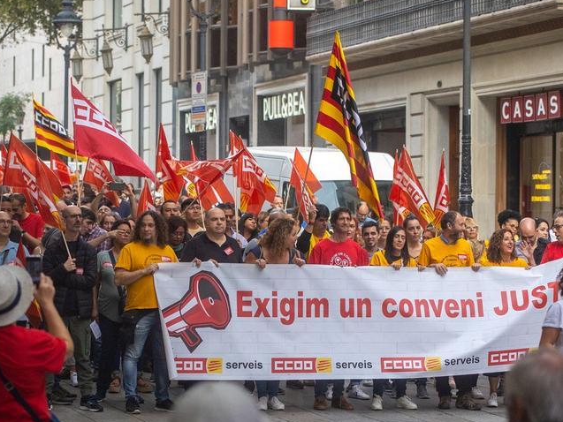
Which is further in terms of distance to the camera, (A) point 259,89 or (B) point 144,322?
(A) point 259,89

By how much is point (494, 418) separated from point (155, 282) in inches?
127

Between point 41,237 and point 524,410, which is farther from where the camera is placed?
point 41,237

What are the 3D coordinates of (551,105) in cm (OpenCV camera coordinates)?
(524, -204, 2835)

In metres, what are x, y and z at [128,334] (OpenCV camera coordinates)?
(-1.36, 1.10, 12.93)

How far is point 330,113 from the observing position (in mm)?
15917

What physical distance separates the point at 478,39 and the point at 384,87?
4.67 metres

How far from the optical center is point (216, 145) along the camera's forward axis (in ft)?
144

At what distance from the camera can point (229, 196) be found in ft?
72.9

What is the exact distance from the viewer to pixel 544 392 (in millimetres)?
4146

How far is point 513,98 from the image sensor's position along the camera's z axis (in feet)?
97.9

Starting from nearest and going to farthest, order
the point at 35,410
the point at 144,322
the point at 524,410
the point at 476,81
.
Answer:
the point at 524,410 → the point at 35,410 → the point at 144,322 → the point at 476,81

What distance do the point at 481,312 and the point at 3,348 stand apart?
7787 mm

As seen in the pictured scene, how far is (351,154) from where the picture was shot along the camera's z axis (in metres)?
15.7

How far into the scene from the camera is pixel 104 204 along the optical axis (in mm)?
20730

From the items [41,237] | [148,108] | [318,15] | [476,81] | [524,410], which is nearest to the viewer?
[524,410]

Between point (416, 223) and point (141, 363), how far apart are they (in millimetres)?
3162

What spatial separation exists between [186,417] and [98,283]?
33.4 feet

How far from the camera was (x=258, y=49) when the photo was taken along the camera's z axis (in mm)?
39994

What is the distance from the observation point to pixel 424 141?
107ft

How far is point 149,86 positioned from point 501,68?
21207mm

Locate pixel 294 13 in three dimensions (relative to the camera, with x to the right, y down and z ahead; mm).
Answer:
(343, -5111, 37958)

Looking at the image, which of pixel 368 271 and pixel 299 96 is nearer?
pixel 368 271
